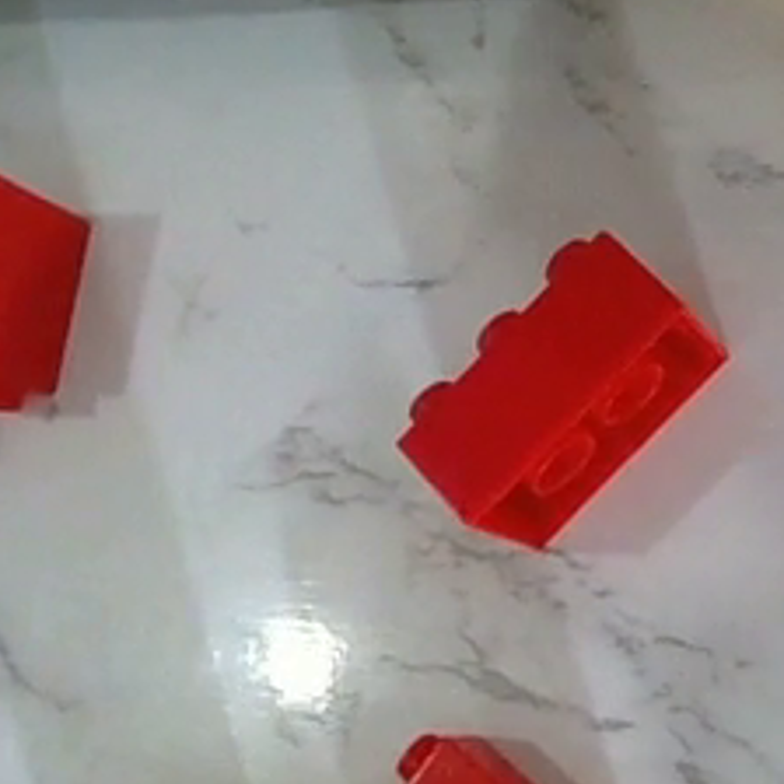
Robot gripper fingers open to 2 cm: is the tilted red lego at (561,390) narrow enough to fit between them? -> No.
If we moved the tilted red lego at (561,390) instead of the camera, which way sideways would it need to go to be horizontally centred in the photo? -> Left.
